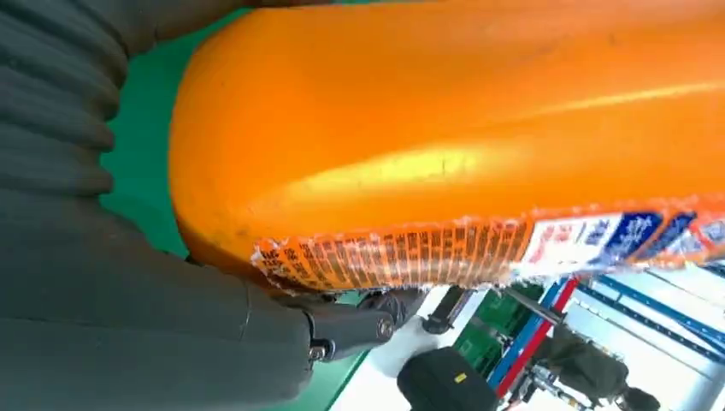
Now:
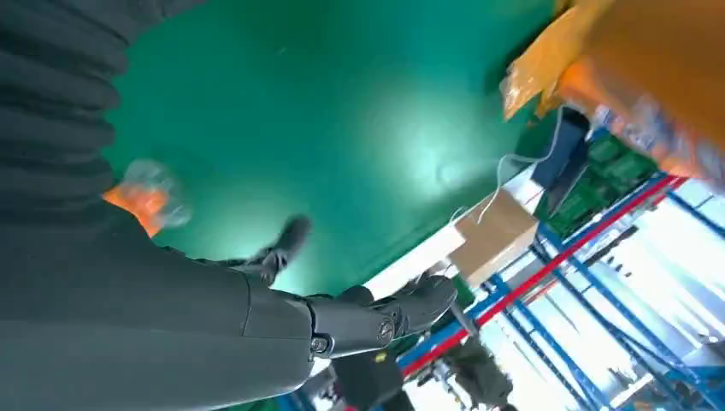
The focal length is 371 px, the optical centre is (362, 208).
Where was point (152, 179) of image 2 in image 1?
hidden
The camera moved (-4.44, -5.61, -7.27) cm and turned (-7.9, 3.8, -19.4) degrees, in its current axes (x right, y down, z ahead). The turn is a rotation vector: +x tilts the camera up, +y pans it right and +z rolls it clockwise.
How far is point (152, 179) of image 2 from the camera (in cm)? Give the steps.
Same point in image 1: hidden, so can't triangulate
Depth by eye ≈ 32.5 cm
